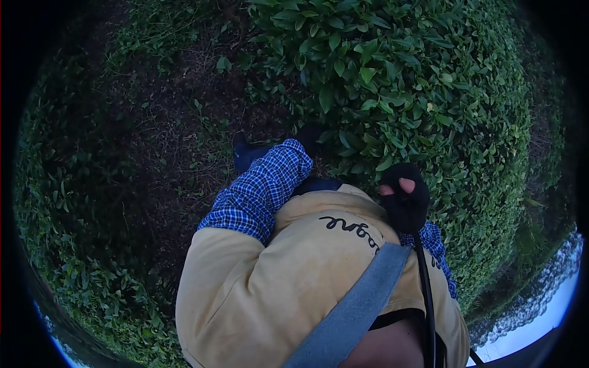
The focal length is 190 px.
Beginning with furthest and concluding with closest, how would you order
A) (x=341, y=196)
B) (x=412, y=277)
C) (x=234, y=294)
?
(x=341, y=196) > (x=412, y=277) > (x=234, y=294)

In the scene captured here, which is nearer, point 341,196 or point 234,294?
point 234,294

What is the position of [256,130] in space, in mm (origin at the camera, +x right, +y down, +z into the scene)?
(-262, -354, 1044)

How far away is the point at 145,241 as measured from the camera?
3.778 ft

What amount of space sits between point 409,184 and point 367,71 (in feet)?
0.61

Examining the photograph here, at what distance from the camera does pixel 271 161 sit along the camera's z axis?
34.4 cm

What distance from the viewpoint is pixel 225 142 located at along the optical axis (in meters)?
1.03

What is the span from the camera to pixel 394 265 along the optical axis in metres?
0.19

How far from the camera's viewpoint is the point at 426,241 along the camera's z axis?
27.3 cm

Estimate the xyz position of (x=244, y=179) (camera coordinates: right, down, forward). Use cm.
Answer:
(-9.5, -1.9, 30.6)

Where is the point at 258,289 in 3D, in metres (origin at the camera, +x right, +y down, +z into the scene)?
(-0.035, 0.079, 0.134)

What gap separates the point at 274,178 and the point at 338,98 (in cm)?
22.1

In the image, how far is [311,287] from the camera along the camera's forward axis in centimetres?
15.0

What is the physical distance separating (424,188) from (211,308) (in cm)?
29.8

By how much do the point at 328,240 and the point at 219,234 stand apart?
13.0 cm

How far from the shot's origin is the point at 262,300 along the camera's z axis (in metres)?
0.13

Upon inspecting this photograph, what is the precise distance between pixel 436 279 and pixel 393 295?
0.249 ft

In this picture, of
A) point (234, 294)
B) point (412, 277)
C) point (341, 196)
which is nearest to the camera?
point (234, 294)

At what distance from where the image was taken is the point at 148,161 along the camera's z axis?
36.29 inches

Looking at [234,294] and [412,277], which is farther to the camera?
[412,277]

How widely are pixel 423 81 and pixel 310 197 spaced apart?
11.89 inches

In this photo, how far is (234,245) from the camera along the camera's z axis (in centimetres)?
19.4
